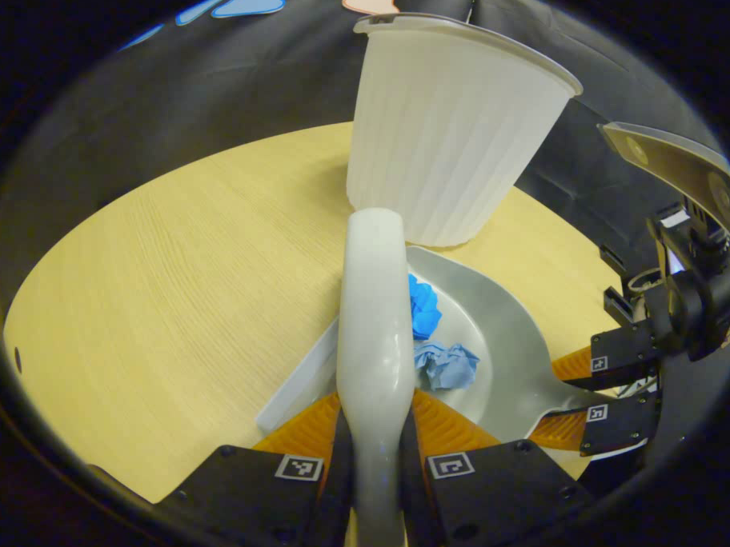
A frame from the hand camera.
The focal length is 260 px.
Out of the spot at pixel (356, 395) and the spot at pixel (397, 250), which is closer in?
The spot at pixel (356, 395).
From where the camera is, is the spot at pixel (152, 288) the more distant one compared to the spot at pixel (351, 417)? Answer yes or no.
Yes.
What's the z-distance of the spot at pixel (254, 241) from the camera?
10.0 inches.
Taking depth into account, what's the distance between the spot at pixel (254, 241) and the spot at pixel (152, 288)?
5.1 inches.
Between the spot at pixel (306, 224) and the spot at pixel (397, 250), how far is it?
6.6 inches.
